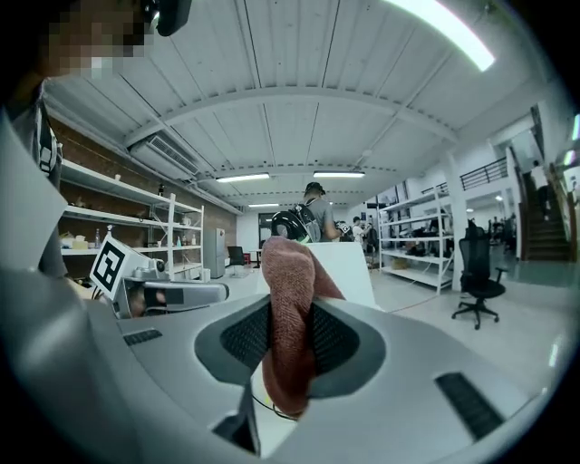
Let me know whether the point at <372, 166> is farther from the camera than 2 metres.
yes
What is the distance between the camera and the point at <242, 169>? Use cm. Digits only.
314.3
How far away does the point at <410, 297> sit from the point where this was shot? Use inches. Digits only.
69.2
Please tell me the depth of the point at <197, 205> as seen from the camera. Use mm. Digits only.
3725
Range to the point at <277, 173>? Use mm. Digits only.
3127
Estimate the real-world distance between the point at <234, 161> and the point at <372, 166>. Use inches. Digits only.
132.1
